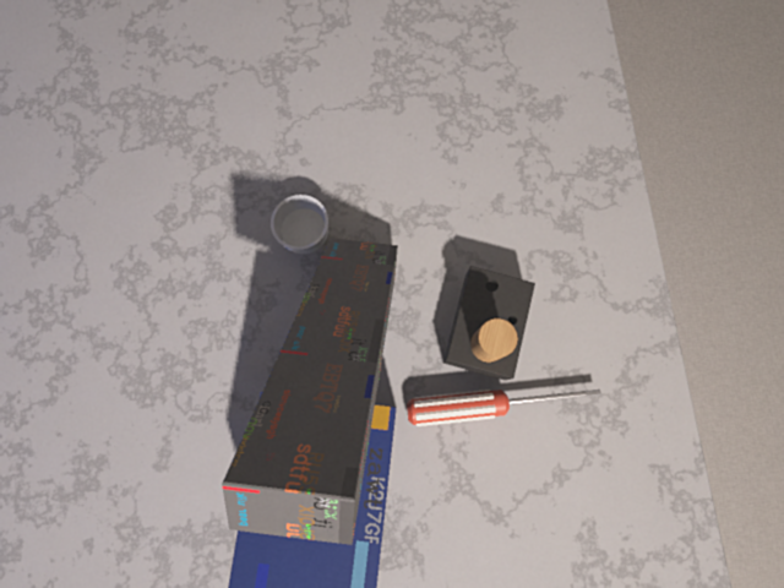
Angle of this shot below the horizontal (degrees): 78
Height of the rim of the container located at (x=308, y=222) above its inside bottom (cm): 1.5
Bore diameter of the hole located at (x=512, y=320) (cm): 0.6
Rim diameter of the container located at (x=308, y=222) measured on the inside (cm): 3.5
